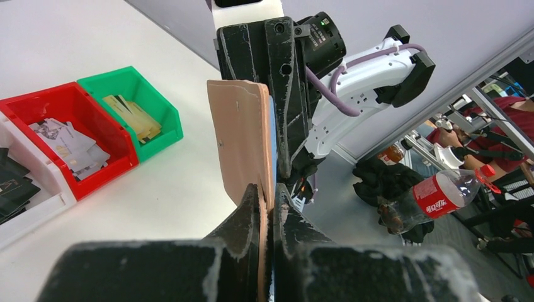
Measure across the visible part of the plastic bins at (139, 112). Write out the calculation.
Actual size ~ 18.4 cm
Opposite edges: (109, 72), (167, 147)
Size in pixels = sqrt((167 - 109)**2 + (147 - 72)**2) = 95 px
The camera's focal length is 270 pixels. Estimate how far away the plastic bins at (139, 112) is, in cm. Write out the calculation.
Depth = focal length * actual size / size in pixels = 270 * 18.4 / 95 = 52.3 cm
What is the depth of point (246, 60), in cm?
20.4
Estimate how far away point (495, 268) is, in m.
2.964
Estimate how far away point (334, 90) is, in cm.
37.7
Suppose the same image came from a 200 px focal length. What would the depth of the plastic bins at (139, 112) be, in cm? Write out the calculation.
Depth = focal length * actual size / size in pixels = 200 * 18.4 / 95 = 38.7 cm
